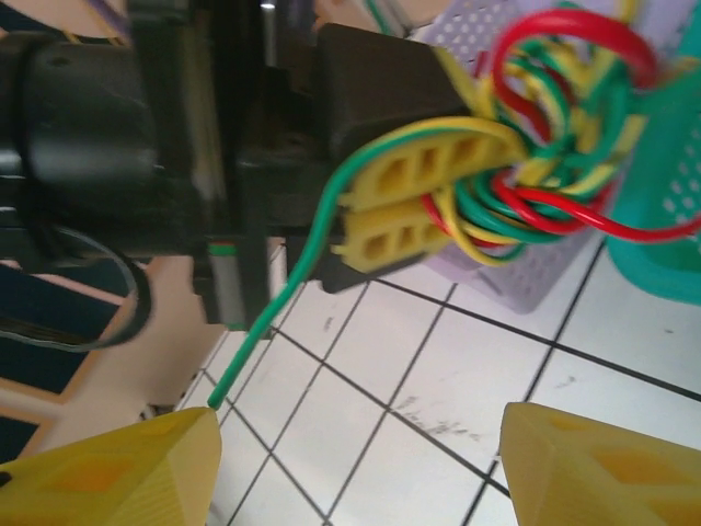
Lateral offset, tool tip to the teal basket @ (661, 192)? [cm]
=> Right by 14.2cm.
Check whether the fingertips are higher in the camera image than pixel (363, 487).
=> Yes.
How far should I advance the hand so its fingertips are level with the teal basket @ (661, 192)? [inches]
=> 5.0in.
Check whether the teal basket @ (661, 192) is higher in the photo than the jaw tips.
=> Yes.
